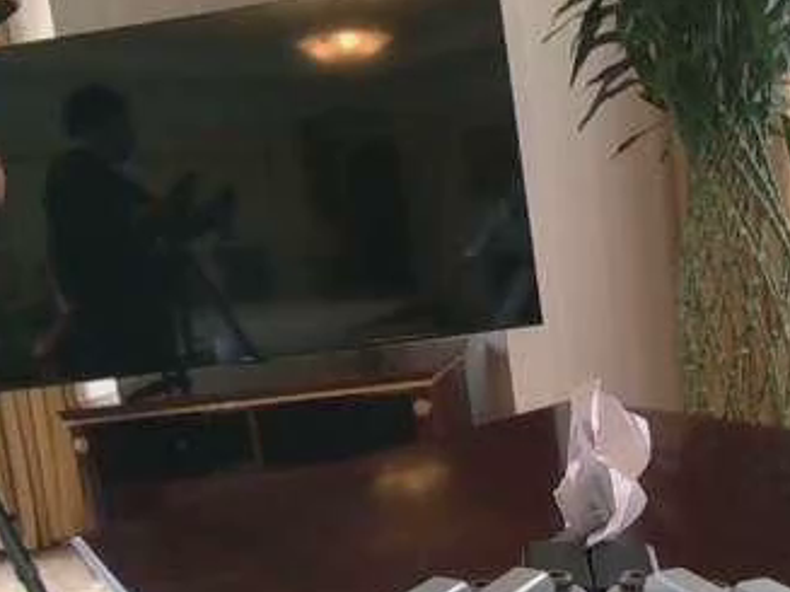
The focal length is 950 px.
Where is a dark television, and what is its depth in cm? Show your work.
Position in the image: (276, 177)
Edges: (203, 16), (253, 358)
Span in the image = √((253 − 203)² + (358 − 16)²) = 346 px
Real span ≈ 88.2 cm
Depth = focal length × real span / span in the image = 950 × 88.2 / 346 = 242.2 cm
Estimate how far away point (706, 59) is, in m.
1.979
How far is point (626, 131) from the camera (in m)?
2.849
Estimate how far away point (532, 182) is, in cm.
269.7
